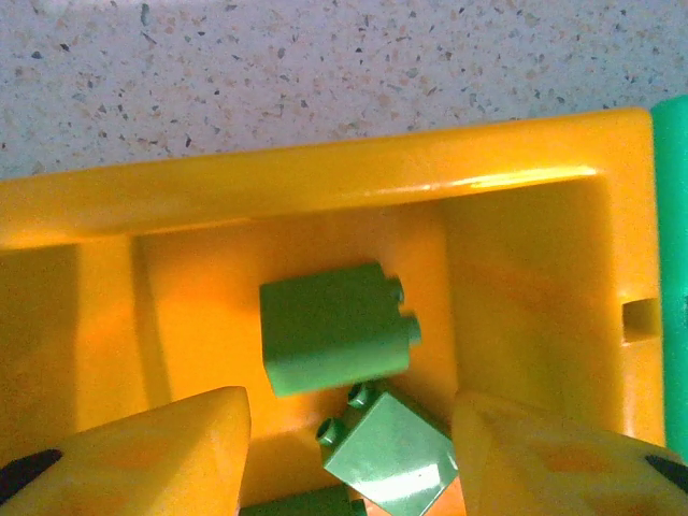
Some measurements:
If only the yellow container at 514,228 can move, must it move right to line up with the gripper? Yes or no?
No
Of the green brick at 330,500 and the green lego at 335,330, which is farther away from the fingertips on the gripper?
The green brick
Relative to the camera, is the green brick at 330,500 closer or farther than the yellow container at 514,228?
Farther
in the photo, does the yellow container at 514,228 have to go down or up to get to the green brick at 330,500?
Down
